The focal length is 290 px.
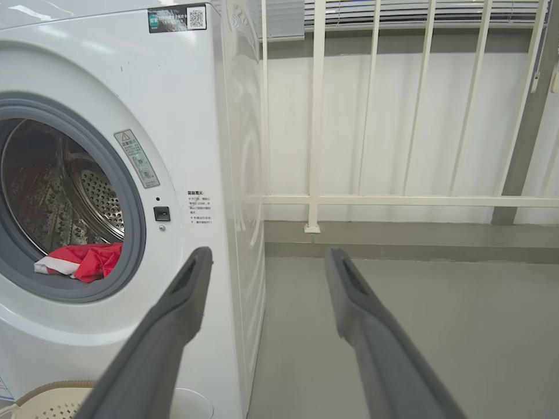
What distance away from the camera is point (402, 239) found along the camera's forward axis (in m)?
1.287

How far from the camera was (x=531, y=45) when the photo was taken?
1155 mm

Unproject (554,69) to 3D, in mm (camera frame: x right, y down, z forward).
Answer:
(1113, -568, 1220)

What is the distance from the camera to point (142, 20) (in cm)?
31.7

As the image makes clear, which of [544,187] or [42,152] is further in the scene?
[544,187]

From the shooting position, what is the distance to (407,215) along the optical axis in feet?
4.866

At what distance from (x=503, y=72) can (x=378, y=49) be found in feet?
1.808

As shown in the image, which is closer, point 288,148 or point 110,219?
point 110,219

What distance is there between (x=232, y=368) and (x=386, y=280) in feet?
2.604

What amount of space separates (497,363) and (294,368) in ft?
1.694

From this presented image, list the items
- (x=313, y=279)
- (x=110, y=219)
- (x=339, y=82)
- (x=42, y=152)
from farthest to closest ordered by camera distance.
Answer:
(x=339, y=82) > (x=313, y=279) > (x=110, y=219) > (x=42, y=152)

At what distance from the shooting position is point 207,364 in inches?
18.28

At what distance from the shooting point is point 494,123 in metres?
1.359

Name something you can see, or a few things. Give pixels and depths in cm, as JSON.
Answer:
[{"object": "cream railing", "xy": [411, 198], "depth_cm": 132.6}]

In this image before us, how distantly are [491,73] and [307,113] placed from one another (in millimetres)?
796

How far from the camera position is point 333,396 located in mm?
624

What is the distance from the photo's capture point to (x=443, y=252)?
123.2 cm

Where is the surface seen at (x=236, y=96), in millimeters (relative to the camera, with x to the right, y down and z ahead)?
(-63, -164, 424)
